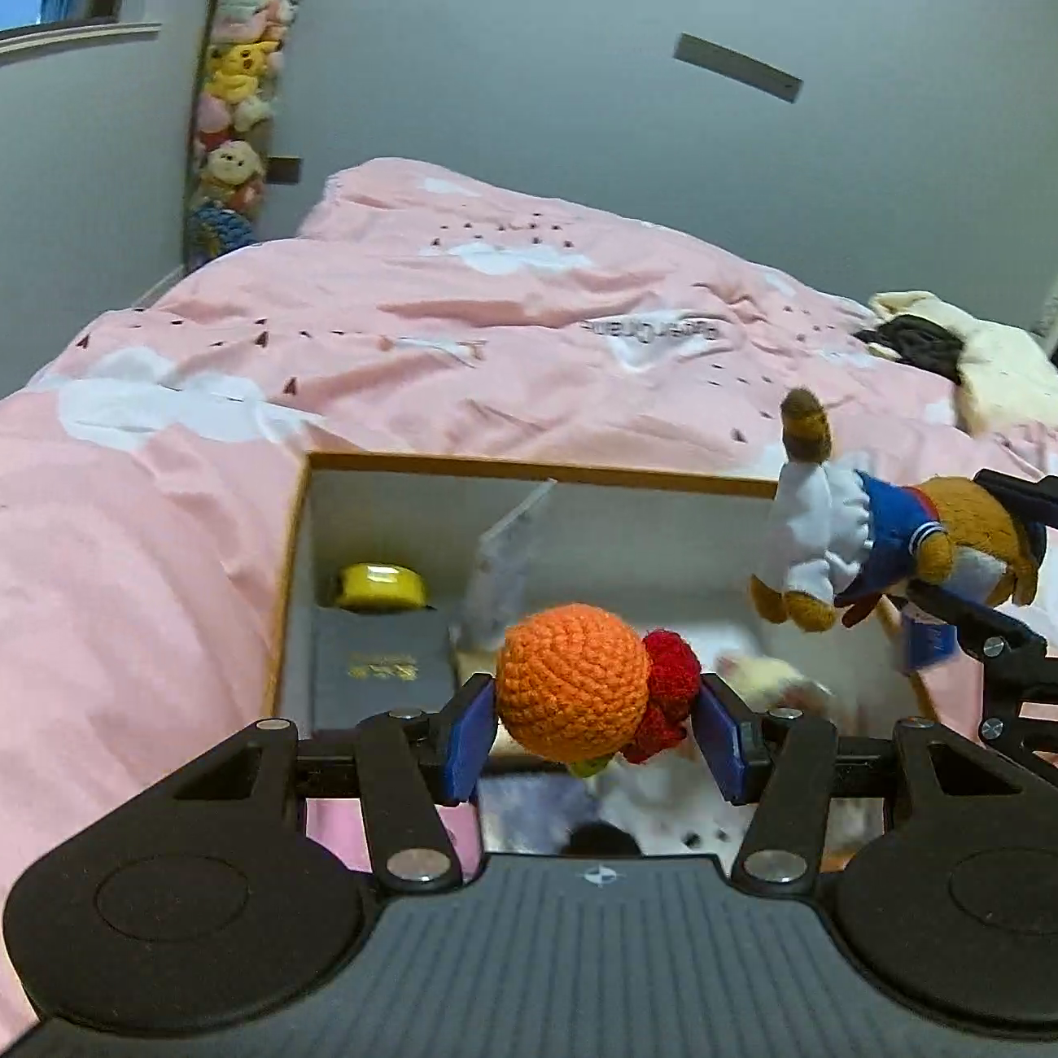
Estimate the orange crochet toy's real width, not how big it looks in the image. Measure in cm. Answer in a sentence. -> The real-world width of the orange crochet toy is close to 4.8 cm.
Which is farther away in this picture, the dark book or the pink bed quilt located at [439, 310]? Answer in a sentence. -> In terms of distance to the camera, between the dark book and the pink bed quilt the larger belongs to the pink bed quilt.
What's the distance from my viewpoint to the orange crochet toy, in cm? Answer in a sentence. -> The photo places the orange crochet toy at a depth of 13.7 cm.
